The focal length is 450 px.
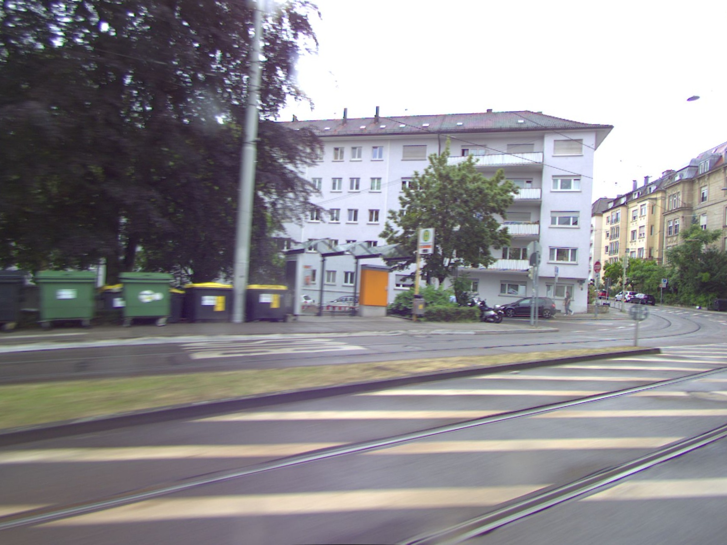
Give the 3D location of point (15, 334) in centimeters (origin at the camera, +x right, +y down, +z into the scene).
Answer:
(-814, 138, 1020)

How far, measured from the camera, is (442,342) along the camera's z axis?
12.1 metres

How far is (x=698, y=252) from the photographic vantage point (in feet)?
183

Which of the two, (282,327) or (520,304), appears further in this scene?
(520,304)

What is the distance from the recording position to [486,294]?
1521 inches

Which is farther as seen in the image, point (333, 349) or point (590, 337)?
point (590, 337)

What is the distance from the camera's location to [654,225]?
73.5 m

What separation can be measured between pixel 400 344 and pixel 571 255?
99.1 feet

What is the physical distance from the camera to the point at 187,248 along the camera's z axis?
53.3ft

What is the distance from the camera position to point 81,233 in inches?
502

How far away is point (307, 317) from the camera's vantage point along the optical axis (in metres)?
15.6

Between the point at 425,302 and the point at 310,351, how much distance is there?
10776mm

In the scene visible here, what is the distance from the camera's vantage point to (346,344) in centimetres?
1092

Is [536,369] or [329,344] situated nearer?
[536,369]

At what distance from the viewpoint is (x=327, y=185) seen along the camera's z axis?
4223 centimetres

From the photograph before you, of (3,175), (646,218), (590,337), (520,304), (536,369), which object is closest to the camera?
(536,369)

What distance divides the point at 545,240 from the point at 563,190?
403 cm

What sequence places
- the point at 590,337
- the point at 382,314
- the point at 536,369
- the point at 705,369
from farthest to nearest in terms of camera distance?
1. the point at 382,314
2. the point at 590,337
3. the point at 705,369
4. the point at 536,369

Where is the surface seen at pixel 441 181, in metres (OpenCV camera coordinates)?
(4.30, -4.82, 25.00)

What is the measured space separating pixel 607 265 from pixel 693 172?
18026mm

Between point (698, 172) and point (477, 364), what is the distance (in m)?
71.5

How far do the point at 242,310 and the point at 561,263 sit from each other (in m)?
29.9

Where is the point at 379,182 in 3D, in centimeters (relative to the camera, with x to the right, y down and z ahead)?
(146, -791, 4098)
